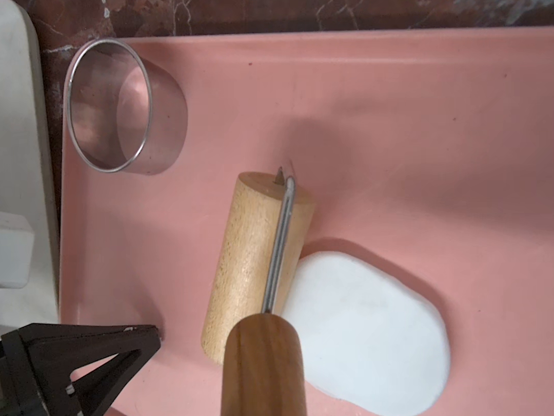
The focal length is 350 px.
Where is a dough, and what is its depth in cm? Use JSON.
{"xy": [371, 329], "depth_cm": 18.3}
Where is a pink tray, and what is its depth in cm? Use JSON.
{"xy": [541, 169], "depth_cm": 14.7}
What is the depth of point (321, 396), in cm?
20.7
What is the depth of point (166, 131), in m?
0.208
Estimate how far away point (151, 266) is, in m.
0.252
